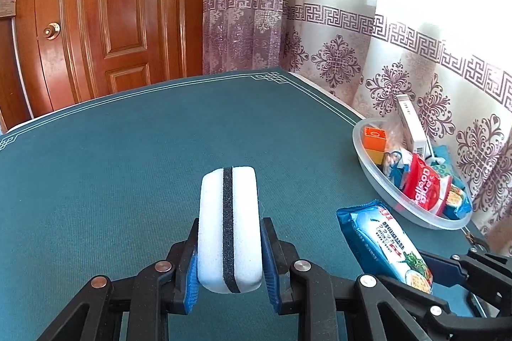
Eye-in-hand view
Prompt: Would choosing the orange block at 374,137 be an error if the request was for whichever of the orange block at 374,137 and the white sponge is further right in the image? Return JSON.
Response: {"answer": "no"}

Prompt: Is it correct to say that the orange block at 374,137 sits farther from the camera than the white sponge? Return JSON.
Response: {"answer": "yes"}

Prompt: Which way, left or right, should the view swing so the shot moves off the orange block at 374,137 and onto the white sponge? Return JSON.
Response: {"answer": "left"}

